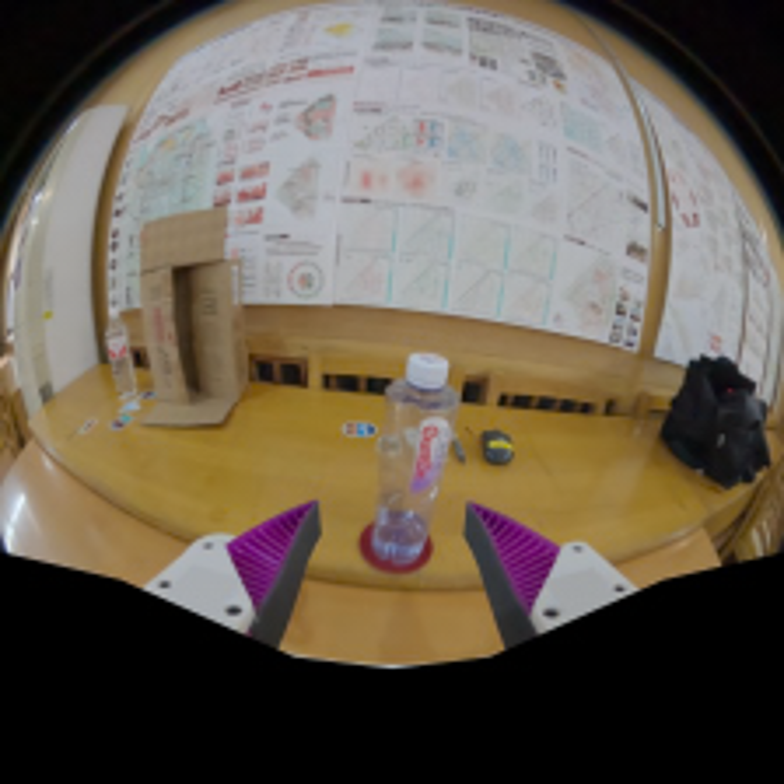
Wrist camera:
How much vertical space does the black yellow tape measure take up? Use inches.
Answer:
1.4 inches
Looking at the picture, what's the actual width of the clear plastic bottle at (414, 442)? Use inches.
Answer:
2.1 inches
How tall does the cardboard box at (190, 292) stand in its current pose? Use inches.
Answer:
15.2 inches
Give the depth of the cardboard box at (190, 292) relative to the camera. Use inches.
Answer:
19.9 inches
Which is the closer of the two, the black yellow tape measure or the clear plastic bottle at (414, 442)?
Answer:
The clear plastic bottle
